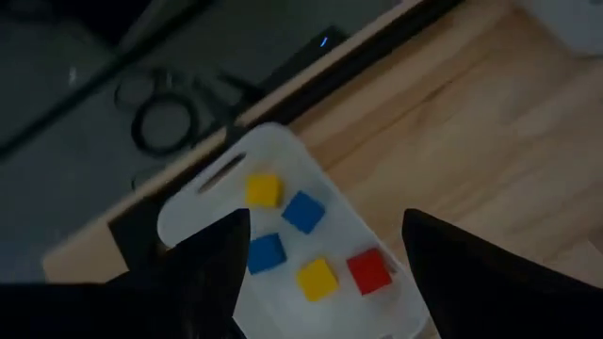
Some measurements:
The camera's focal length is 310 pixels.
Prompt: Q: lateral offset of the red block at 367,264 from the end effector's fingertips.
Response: 4.7 centimeters to the right

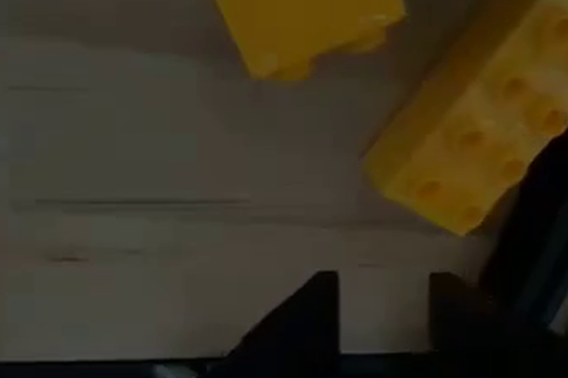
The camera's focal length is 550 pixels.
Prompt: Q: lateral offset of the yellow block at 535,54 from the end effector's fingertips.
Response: 3.8 centimeters to the right

